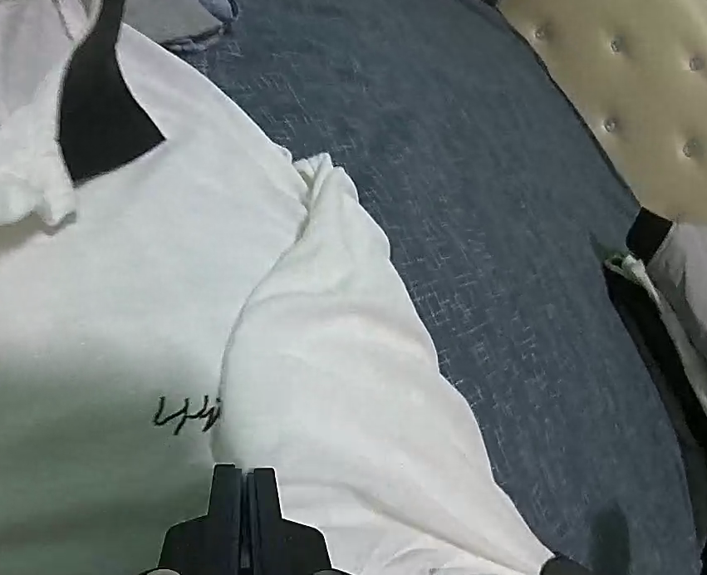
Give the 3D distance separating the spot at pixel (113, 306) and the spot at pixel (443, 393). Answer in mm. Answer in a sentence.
That's roughly 127 millimeters.
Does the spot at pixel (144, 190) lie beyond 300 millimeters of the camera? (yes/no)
No
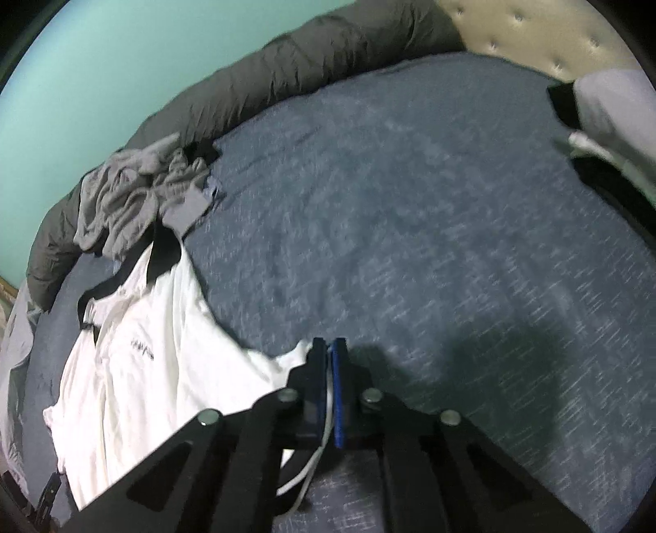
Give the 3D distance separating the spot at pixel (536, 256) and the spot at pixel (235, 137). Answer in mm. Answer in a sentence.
That's roughly 592 millimeters.
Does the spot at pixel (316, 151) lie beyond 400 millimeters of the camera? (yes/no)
No
